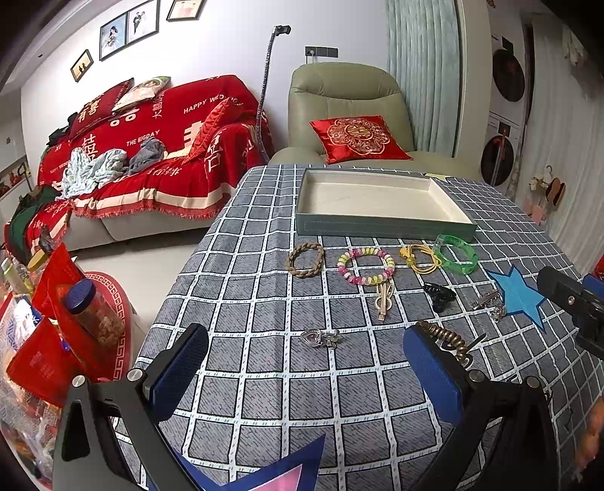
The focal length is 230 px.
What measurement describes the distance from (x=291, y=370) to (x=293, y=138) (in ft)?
4.285

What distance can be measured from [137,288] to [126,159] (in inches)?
37.56

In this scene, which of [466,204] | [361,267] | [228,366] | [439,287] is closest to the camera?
[228,366]

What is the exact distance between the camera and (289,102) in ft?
3.894

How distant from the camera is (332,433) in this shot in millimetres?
136

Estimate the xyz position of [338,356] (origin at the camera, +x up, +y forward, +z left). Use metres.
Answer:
(-0.086, 0.189, -0.029)

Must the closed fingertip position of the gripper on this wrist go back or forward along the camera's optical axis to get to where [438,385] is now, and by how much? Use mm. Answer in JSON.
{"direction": "back", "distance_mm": 63}

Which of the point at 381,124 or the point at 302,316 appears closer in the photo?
the point at 302,316

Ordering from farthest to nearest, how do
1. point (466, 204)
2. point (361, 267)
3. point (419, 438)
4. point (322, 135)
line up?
1. point (322, 135)
2. point (466, 204)
3. point (361, 267)
4. point (419, 438)

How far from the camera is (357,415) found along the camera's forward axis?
5.77 inches

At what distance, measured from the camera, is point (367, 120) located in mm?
1064

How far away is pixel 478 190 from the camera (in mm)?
512

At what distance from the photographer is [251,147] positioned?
0.898 meters

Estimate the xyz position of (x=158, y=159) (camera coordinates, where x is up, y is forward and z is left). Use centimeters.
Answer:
(62.4, 116.8, 92.9)

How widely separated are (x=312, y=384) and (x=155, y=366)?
136 mm

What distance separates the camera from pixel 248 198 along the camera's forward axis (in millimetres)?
425

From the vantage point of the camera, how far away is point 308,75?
1.085 metres

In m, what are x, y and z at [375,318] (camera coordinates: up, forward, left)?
(-0.060, 0.220, -0.070)

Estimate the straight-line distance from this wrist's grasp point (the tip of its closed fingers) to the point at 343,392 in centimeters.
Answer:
8.6

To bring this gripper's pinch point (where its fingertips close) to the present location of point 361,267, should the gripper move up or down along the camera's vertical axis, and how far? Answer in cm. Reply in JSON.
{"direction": "up", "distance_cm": 2.4}

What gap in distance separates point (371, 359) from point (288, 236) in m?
0.208

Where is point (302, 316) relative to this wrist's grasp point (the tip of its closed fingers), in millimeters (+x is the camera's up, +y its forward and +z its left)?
(-23, 96, 2)

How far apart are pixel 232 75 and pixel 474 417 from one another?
1.879m

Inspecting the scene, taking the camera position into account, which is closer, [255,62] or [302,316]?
[302,316]

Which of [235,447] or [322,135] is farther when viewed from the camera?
[322,135]

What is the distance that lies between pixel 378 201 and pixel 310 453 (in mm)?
403

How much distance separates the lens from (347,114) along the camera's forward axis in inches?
45.23
